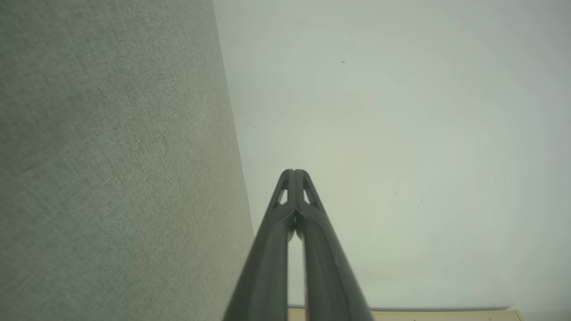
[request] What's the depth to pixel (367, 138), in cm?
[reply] 63 centimetres
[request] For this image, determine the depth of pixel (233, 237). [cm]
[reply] 43 centimetres
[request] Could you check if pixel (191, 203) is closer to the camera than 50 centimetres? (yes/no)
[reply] yes
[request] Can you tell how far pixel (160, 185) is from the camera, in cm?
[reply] 20 centimetres
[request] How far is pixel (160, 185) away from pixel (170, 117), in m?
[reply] 0.07 metres
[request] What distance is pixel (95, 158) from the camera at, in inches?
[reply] 5 inches
